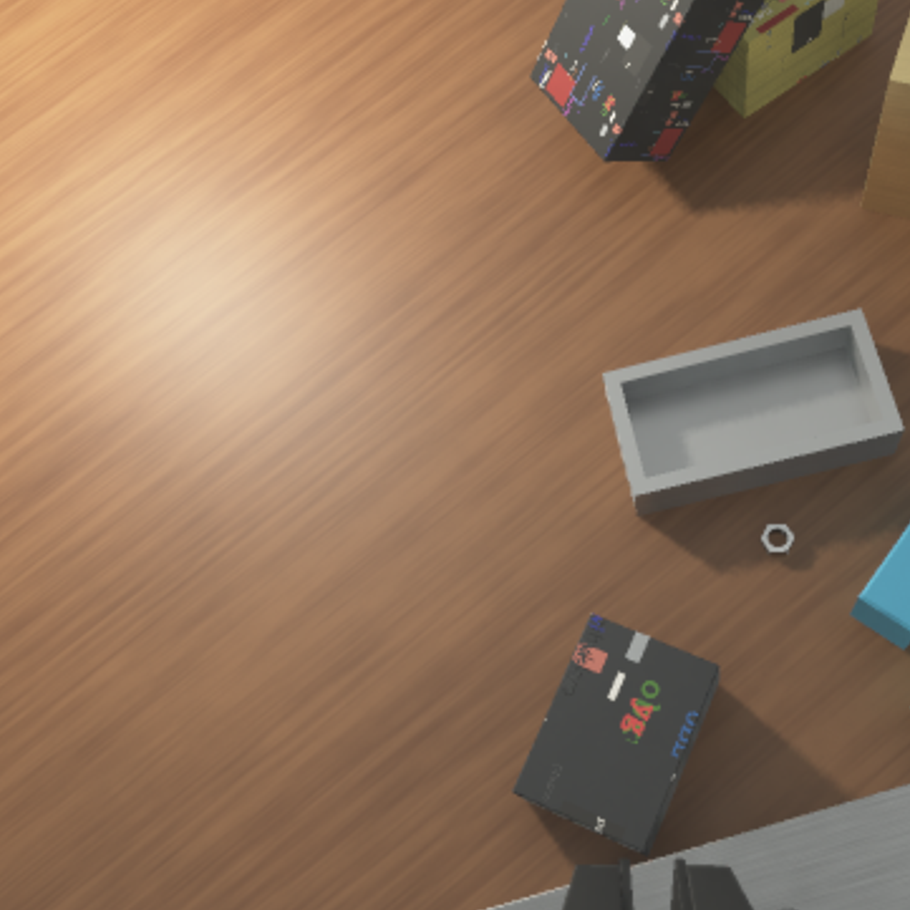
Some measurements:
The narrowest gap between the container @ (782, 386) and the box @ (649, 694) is 0.058 metres.
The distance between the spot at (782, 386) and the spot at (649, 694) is 0.165 metres.
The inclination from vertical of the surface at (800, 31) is 0°.
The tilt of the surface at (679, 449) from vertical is 90°.
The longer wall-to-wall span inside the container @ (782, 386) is 0.106 metres.
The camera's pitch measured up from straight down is 25°.
